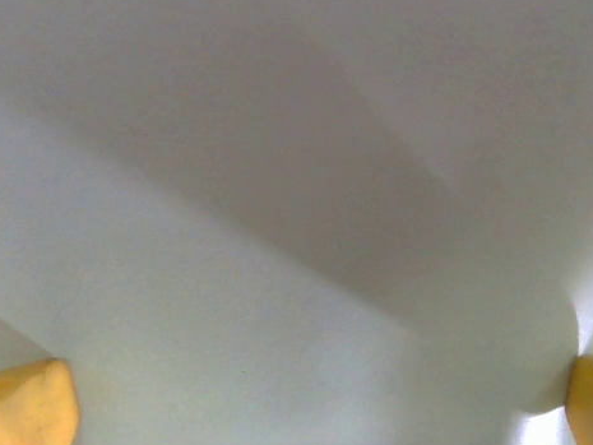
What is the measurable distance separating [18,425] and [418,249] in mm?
70

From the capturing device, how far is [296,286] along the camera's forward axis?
88 millimetres

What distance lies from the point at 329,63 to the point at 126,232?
0.144ft

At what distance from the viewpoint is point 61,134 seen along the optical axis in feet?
0.26

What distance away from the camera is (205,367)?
0.313 feet

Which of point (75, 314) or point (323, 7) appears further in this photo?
point (75, 314)

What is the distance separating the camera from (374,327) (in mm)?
91

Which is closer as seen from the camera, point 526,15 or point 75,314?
point 526,15

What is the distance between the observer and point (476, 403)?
0.10 metres

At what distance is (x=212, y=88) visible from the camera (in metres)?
0.08

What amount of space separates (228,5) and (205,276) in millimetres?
44

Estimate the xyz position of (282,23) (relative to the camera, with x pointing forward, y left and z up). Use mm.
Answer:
(72, 2, 29)

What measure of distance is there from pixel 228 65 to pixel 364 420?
0.07 meters

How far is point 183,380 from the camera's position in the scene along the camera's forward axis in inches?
3.81

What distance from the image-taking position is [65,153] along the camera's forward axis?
3.18 inches

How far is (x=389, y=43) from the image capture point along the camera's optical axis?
0.239 feet

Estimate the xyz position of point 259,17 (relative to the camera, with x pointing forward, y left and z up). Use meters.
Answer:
(0.072, 0.005, 0.030)

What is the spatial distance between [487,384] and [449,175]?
1.68 inches

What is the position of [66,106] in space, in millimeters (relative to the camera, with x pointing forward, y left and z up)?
(78, 36, 18)
